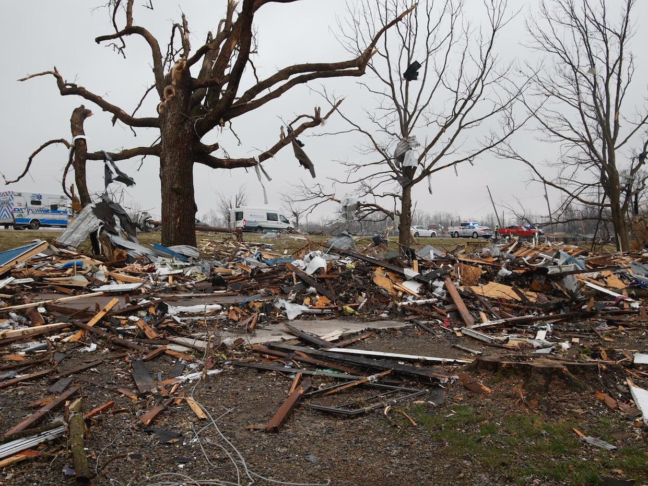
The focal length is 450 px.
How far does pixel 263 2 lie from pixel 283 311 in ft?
25.8

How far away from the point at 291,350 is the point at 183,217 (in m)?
7.48

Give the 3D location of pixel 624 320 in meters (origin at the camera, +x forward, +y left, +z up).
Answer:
(7.45, -4.83, -1.25)

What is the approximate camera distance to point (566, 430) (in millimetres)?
3510

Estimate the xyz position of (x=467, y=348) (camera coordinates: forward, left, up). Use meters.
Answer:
(6.01, -1.88, -1.40)

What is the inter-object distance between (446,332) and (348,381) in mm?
2900

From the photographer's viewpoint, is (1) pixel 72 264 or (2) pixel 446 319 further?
(1) pixel 72 264

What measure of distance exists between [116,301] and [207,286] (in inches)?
90.8

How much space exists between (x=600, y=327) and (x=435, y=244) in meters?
18.1

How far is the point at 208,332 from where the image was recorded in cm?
610

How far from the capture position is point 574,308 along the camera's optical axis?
798 centimetres

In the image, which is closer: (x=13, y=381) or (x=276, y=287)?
(x=13, y=381)

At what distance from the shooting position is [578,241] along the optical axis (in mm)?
27361

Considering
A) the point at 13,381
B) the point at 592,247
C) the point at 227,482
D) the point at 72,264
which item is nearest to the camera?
the point at 227,482

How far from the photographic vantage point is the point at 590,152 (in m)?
19.2

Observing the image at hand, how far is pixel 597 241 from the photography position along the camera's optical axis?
2125 centimetres

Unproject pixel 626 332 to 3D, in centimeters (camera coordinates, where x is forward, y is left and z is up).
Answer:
(696, -453, -135)

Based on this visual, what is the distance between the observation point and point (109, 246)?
10.9 metres

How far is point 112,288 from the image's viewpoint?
8.08m

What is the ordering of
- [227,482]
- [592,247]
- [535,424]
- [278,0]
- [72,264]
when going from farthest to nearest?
[592,247]
[278,0]
[72,264]
[535,424]
[227,482]

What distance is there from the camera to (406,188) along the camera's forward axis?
50.4 ft

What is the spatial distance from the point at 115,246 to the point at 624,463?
10.8m

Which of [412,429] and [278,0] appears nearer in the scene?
[412,429]
